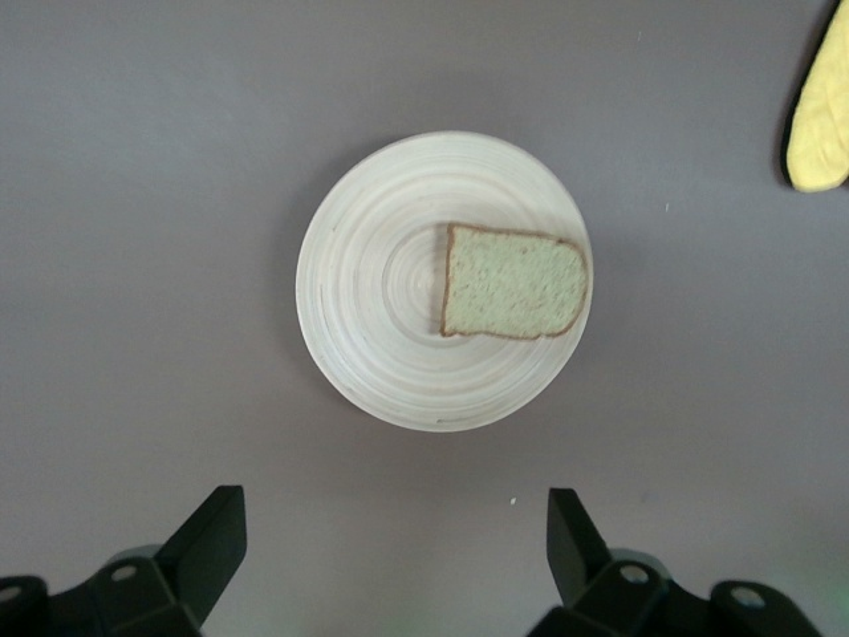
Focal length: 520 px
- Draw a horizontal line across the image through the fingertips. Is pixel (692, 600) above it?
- No.
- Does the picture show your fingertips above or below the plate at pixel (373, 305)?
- The fingertips appear below the plate at pixel (373, 305) in the picture.
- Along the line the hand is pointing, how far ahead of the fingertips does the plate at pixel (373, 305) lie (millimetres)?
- 363 mm from the fingertips.
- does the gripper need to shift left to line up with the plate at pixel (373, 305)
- Yes
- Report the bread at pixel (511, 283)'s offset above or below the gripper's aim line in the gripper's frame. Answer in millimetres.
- Move 72 mm up.
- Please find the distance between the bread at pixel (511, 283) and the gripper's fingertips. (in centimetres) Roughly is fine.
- Around 38 cm, I'd say.
